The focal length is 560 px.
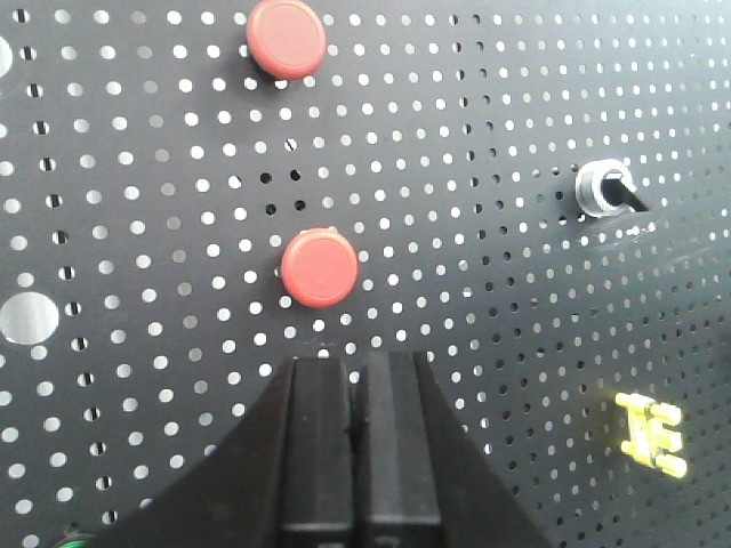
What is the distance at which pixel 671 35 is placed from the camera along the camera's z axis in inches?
16.19

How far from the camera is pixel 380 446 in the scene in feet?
0.272

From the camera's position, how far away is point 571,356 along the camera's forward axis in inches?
14.57

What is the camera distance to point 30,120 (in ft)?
0.798

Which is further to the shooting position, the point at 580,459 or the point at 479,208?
the point at 580,459

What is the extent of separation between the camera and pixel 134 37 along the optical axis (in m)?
0.259

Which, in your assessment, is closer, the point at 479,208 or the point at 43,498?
the point at 43,498

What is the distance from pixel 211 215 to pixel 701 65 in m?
0.383

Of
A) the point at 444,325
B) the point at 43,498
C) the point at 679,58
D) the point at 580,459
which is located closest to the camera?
the point at 43,498

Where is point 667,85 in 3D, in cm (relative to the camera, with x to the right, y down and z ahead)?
(22.7, -11.9, 41.2)

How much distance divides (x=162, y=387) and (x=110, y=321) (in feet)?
0.127

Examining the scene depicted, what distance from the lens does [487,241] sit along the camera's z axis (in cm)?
34.1

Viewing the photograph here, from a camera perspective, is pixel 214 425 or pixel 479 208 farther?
pixel 479 208

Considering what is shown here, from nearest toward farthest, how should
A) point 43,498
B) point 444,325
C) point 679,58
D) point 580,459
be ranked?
point 43,498 → point 444,325 → point 580,459 → point 679,58

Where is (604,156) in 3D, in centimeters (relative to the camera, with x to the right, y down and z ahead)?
(16.9, -6.2, 38.2)

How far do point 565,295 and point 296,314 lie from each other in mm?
184

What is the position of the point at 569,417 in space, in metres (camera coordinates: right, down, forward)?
(0.141, 0.110, 0.371)

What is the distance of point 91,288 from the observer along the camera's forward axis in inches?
9.90

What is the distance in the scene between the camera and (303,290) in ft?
0.887

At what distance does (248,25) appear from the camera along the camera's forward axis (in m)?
0.262

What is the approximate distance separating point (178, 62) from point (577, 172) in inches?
9.99

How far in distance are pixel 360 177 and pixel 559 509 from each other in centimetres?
25.2
